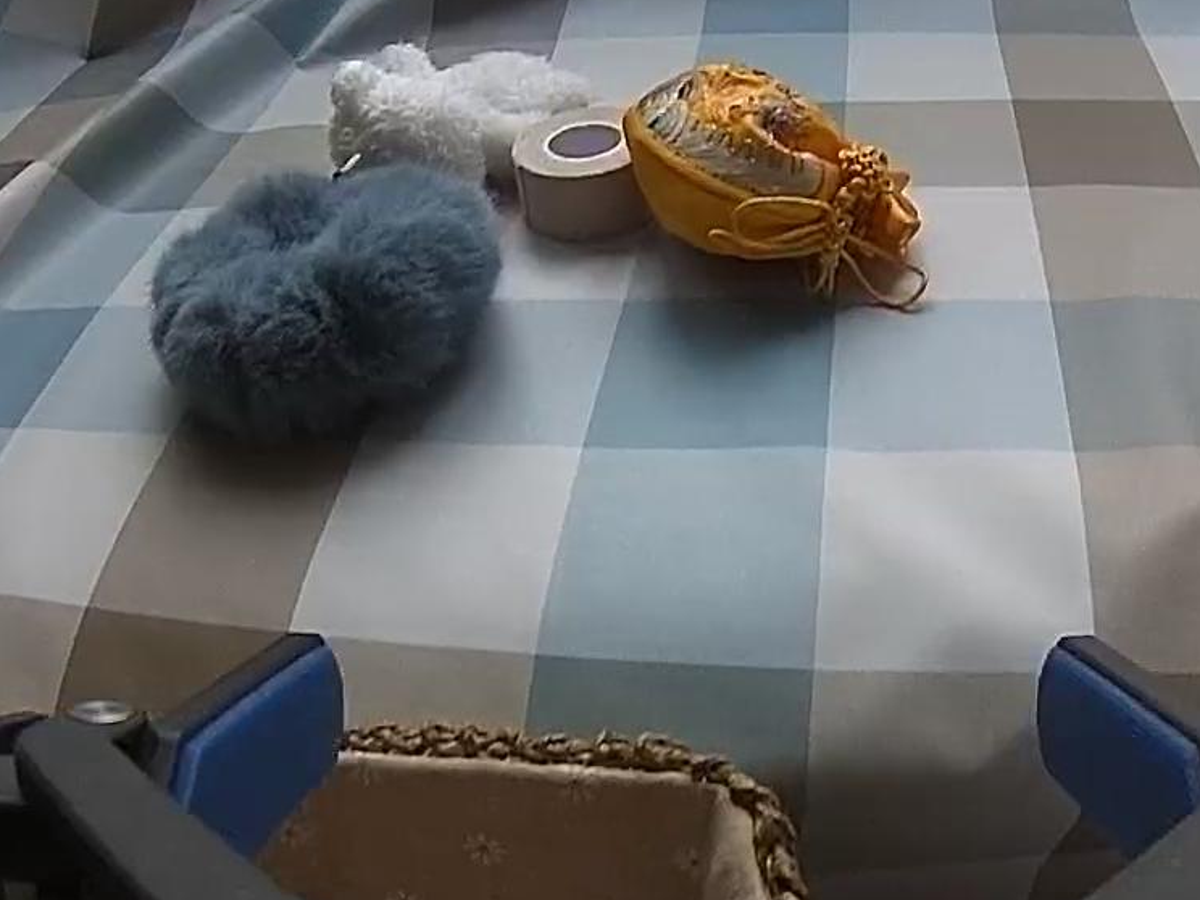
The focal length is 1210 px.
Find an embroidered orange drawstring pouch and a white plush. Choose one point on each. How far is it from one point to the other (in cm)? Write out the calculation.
Embroidered orange drawstring pouch: pixel (744, 168), depth: about 32.6 cm
White plush: pixel (457, 118), depth: about 38.0 cm
Offset in the image plane: about 9.4 cm
Depth offset = 38.0 - 32.6 = 5.4 cm
Distance = sqrt(offset in the image plane^2 + depth offset^2) = sqrt(9.4^2 + 5.4^2) = 10.8 cm
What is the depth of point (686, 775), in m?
0.23
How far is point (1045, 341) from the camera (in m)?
0.32
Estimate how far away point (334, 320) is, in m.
0.30
